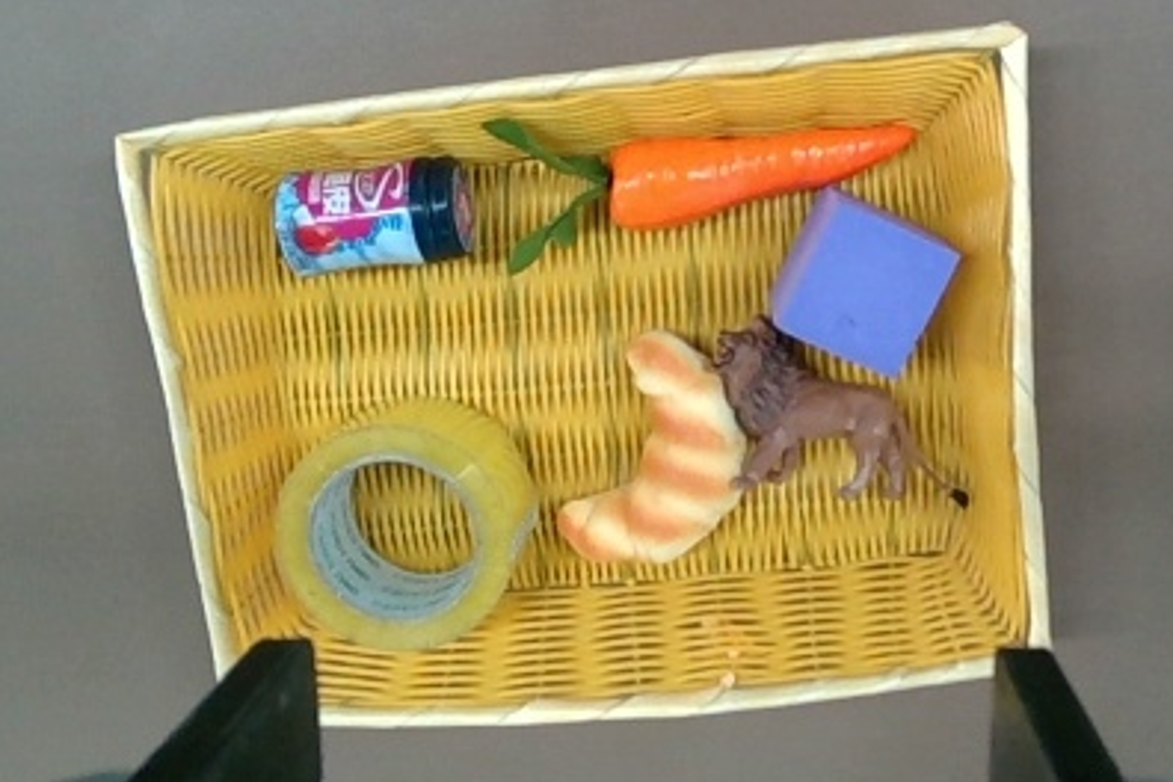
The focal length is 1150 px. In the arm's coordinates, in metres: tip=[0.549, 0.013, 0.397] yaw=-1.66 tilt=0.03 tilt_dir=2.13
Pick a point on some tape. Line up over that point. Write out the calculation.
Tape: at (368, 599)
Where the gripper would land: (730, 271)
Error right in the image: about -0.175 m
Error up in the image: about -0.151 m
Image right, in the arm's axes = (cos(yaw), sin(yaw)) = (cos(-1.66), sin(-1.66)) = (-0.089, -0.996)
Image up, in the arm's axes = (-sin(yaw), cos(yaw)) = (0.996, -0.089)
Move = error right * image right + error up * image up = -0.175 * (-0.089, -0.996) + (-0.151) * (0.996, -0.089) = (-0.135, 0.188) m
Target = tip + move = (0.549, 0.013) + (-0.135, 0.188) = (0.414, 0.201) m
Length of the move = sqrt((-0.135)^2 + 0.188^2) = 0.231 m
Already lined up (within 0.02 m)? 0.231 >= 0.02, so no
